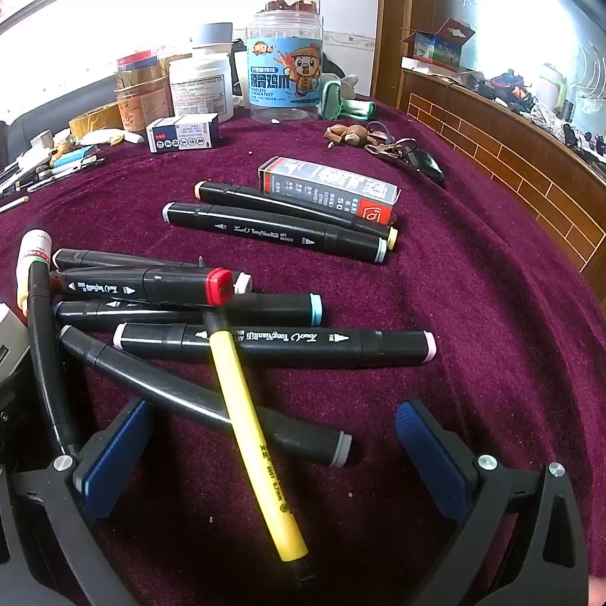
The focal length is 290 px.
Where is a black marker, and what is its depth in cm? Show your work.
Location: (214, 218)
Edges: (272, 241), (277, 213)
Apparent span = √((277 - 272)² + (241 - 213)²) = 28 px
Physical span ≈ 1.7 cm
Depth = focal length × physical span / apparent span = 290 × 1.7 / 28 = 17.6 cm
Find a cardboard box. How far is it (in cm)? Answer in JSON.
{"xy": [344, 191], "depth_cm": 16.4}
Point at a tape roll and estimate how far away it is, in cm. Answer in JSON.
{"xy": [105, 117], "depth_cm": 34.4}
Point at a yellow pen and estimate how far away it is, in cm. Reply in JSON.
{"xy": [251, 440], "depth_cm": 8.4}
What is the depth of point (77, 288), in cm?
12.9
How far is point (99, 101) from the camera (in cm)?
88.3
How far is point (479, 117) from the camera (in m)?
0.565
